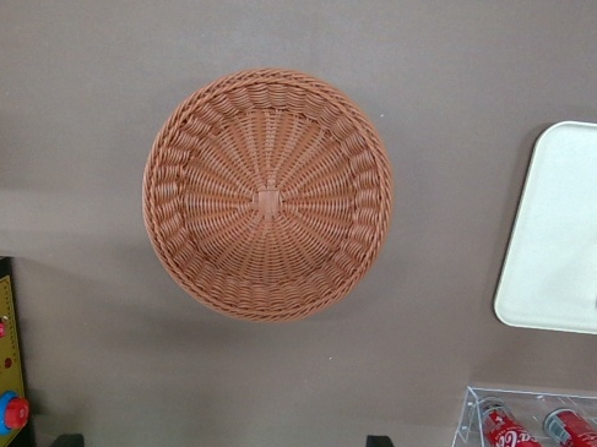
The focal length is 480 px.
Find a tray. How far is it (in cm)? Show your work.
Location: (562, 235)
Edge pixels: (573, 331), (593, 125)
Size in pixels = √((593 − 573)² + (331 − 125)²) = 207 px
Real size ≈ 26.9 cm
Depth = focal length × real size ÷ size in pixels = 480 × 26.9 ÷ 207 = 62.4 cm
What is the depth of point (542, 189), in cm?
59.3
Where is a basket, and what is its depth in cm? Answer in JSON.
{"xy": [267, 211], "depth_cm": 60.0}
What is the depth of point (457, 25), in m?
0.54
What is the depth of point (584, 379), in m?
0.68
